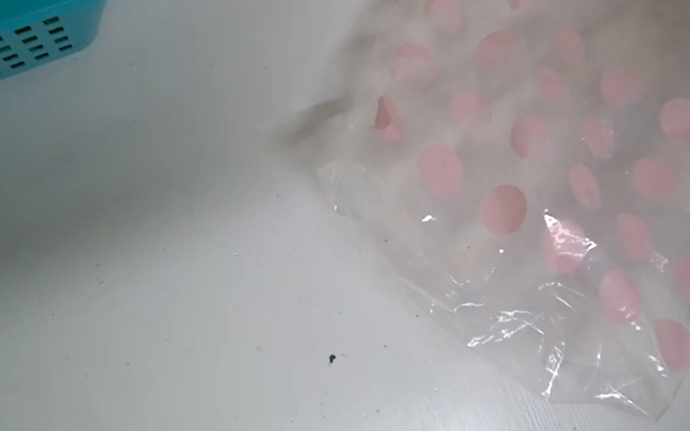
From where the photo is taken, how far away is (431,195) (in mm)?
316

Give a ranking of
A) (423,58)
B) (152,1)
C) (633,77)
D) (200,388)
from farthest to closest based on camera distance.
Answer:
(633,77) > (423,58) > (152,1) > (200,388)

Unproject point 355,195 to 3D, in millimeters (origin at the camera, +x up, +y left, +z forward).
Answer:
(11, -8, 305)

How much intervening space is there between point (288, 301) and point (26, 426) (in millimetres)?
127

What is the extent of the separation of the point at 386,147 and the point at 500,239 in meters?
0.09

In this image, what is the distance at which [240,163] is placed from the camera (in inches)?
11.53

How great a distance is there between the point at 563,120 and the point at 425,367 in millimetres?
183

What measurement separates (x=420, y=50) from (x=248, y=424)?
22.6cm

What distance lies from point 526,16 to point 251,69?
193mm

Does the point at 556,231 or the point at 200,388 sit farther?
the point at 556,231

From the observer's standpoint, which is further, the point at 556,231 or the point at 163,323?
the point at 556,231

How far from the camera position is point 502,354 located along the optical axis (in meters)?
0.31

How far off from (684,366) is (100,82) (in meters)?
0.40

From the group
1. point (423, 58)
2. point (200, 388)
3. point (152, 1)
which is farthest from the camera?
point (423, 58)

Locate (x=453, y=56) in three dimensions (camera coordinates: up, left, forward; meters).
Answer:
(0.097, -0.072, 0.334)

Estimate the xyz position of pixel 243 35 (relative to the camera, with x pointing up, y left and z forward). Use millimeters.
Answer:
(96, 56, 304)

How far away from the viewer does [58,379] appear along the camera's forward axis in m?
0.26

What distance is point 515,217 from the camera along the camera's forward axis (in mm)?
327

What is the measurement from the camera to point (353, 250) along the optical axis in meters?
0.30

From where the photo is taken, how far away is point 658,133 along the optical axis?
366 millimetres

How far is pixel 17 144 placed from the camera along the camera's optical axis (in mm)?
270

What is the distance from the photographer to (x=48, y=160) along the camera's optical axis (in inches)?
10.71

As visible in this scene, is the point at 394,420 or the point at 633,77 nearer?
the point at 394,420
